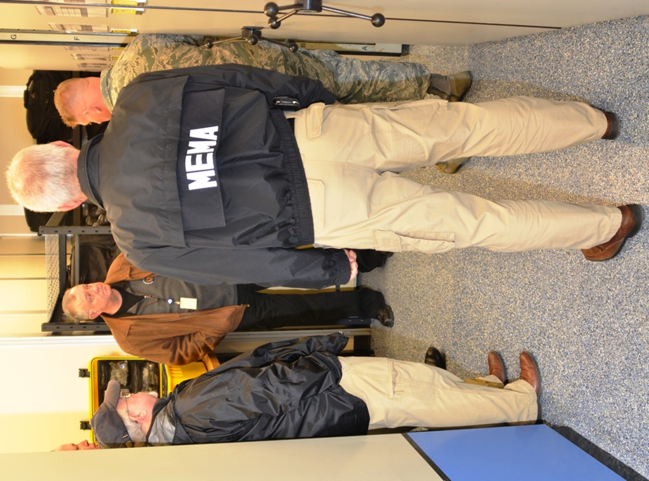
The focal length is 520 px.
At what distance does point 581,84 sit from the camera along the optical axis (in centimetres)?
198

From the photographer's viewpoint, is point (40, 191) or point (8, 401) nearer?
point (40, 191)

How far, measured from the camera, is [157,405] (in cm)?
205

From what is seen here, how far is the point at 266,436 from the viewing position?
1.91 metres

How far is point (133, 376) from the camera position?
3092 mm

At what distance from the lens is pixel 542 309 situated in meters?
2.18

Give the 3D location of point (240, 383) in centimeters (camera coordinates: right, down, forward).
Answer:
(-30, 51, 186)

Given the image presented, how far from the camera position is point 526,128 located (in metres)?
1.69

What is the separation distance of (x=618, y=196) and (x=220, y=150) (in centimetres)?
138

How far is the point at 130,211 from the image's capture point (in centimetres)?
145

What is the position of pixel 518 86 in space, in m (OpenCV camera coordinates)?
(0.86, -0.68, 2.32)

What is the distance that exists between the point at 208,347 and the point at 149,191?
1.62 metres

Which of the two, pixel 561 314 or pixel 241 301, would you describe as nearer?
pixel 561 314

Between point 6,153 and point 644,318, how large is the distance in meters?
3.77

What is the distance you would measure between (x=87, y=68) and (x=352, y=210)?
211 cm

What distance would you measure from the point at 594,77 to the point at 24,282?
3397mm

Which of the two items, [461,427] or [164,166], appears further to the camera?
[461,427]

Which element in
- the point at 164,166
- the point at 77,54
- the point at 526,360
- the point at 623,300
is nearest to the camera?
the point at 164,166

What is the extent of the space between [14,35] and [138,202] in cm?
145

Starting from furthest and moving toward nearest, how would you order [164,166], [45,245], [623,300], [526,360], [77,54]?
[45,245]
[77,54]
[526,360]
[623,300]
[164,166]

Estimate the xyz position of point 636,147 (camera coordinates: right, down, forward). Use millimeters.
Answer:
(1055, -315, 1770)

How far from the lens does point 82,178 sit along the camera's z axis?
5.05ft

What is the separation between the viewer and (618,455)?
5.86 ft
